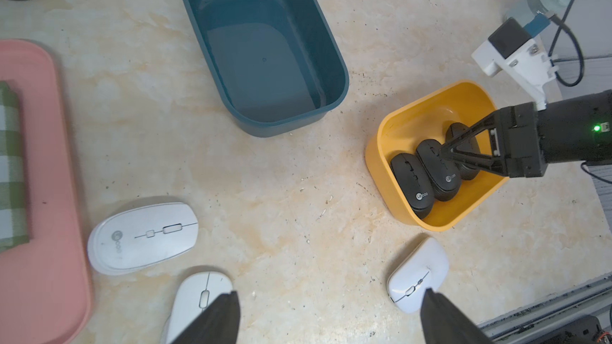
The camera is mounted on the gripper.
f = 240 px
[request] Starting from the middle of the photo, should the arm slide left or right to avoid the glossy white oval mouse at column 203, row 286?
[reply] Right
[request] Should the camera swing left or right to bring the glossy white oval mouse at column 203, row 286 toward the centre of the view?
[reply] Left
